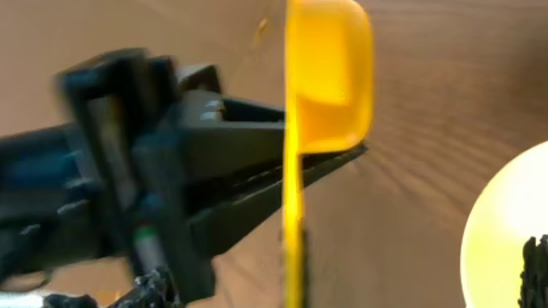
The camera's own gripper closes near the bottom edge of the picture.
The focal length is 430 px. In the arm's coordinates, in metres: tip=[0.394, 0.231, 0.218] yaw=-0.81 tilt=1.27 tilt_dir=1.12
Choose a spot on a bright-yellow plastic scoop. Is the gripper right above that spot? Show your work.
Bright-yellow plastic scoop: pixel (328, 30)
Spot straight below the gripper: below the image
Gap right in the image: about 0.001 m
Gap up in the image: about 0.091 m
Image right, in the arm's axes = (cos(yaw), sin(yaw)) = (cos(-0.81), sin(-0.81)) = (0.689, -0.724)
Image up, in the arm's axes = (-sin(yaw), cos(yaw)) = (0.724, 0.689)
Move = gap right * image right + gap up * image up = 0.001 * (0.689, -0.724) + 0.091 * (0.724, 0.689) = (0.067, 0.062) m
Target = tip + move = (0.394, 0.231) + (0.067, 0.062) = (0.461, 0.293) m
Distance to move = sqrt(0.067^2 + 0.062^2) = 0.091 m
Lined up (within 0.02 m)? 0.091 >= 0.02, so no
